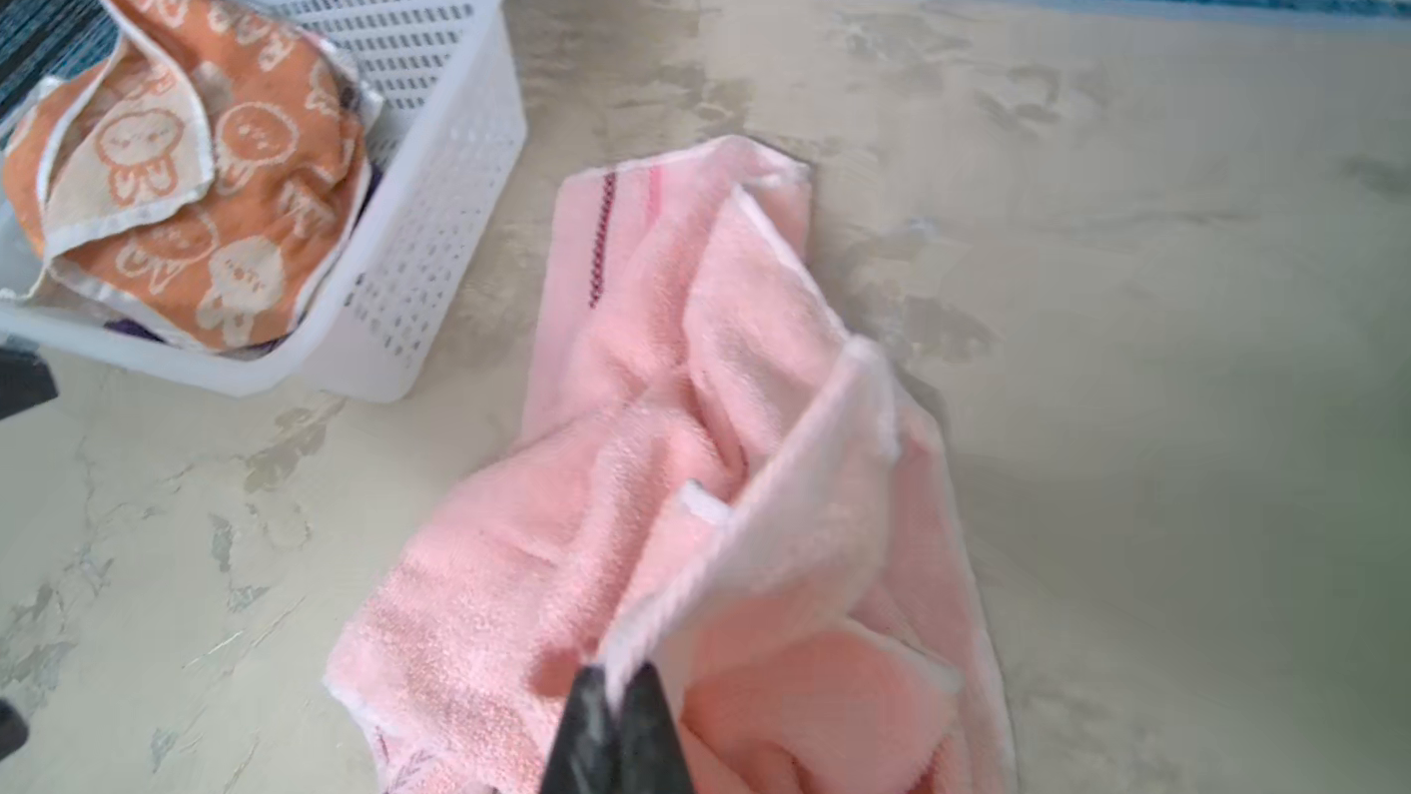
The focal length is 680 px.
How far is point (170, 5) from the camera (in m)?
0.434
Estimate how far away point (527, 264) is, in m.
0.399
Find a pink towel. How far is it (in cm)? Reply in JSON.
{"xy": [625, 511], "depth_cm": 24.8}
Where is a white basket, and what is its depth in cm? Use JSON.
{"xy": [412, 7], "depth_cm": 42.1}
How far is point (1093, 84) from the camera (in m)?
0.317
